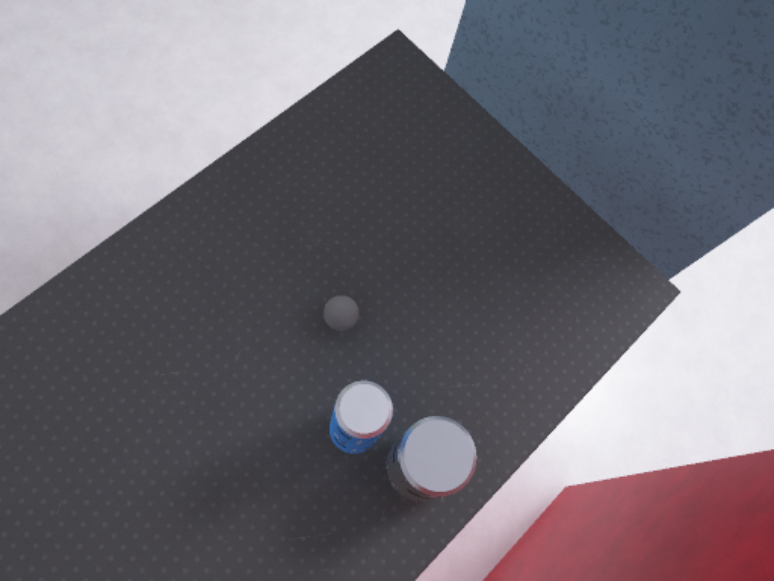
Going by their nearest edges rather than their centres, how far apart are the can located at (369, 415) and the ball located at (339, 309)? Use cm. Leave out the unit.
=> 8.1
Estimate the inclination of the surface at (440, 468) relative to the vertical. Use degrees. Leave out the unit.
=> 90
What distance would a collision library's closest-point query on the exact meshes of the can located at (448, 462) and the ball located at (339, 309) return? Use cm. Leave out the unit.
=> 13.0
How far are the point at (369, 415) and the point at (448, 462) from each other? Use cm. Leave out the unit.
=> 8.9
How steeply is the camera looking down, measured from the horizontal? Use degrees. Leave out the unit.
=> 69
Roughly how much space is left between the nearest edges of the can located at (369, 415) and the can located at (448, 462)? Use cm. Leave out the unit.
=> 1.8
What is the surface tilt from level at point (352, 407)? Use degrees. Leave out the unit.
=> 0
